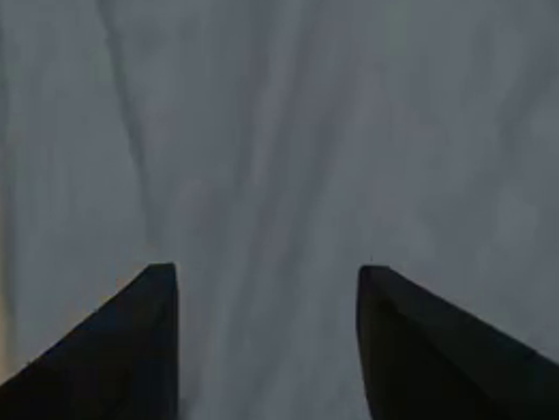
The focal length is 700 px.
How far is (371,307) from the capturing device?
99mm

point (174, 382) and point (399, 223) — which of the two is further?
point (399, 223)

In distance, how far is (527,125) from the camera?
0.26m

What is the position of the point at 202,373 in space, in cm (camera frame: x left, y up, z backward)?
(2.8, -5.9, -25.3)

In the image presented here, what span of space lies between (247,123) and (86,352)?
0.20 metres

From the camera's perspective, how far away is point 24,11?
283mm

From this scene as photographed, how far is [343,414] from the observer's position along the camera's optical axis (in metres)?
0.25

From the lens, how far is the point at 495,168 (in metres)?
0.26

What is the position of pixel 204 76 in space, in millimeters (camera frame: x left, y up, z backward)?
(30, 53, -273)

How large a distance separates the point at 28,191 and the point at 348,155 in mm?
126

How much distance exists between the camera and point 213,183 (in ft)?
0.87

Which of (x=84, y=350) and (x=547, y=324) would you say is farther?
(x=547, y=324)

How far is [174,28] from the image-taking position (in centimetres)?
27.7

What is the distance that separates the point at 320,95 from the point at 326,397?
0.364ft

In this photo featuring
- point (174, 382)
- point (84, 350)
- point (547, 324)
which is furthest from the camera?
point (547, 324)

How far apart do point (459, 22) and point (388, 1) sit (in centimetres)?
2.8

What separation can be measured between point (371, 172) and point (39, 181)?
130 millimetres

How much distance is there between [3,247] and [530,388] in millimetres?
236

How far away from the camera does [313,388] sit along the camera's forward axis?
0.822 ft

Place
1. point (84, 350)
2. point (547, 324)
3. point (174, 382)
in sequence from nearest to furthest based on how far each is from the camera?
point (84, 350) → point (174, 382) → point (547, 324)

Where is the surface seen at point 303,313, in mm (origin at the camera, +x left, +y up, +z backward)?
(-8, -37, -255)

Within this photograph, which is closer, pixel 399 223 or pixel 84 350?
pixel 84 350

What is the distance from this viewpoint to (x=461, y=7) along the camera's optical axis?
0.27 m
